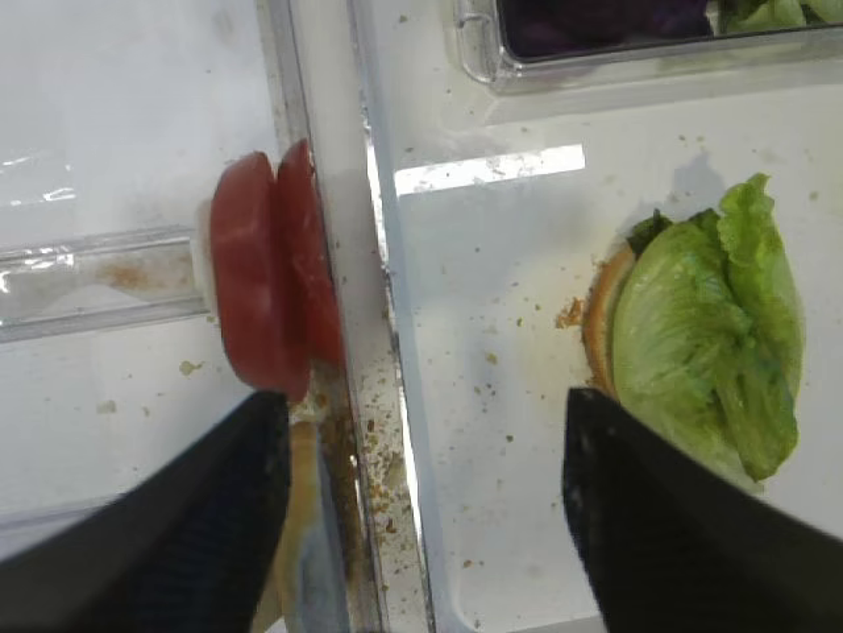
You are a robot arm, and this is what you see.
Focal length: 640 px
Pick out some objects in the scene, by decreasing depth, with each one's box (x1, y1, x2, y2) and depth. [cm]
clear plastic container: [354, 0, 843, 633]; 26.9 cm
green lettuce leaf: [627, 210, 673, 257]; 26.0 cm
bread bun: [582, 241, 636, 398]; 25.9 cm
green lettuce leaf: [688, 208, 721, 241]; 24.7 cm
green lettuce leaf: [611, 223, 752, 487]; 24.0 cm
green lettuce leaf: [715, 336, 798, 481]; 23.8 cm
green lettuce leaf: [718, 174, 805, 398]; 23.2 cm
clear plastic container: [454, 0, 843, 94]; 22.5 cm
red tomato slice: [275, 140, 345, 367]; 20.2 cm
red tomato slice: [209, 153, 310, 401]; 19.3 cm

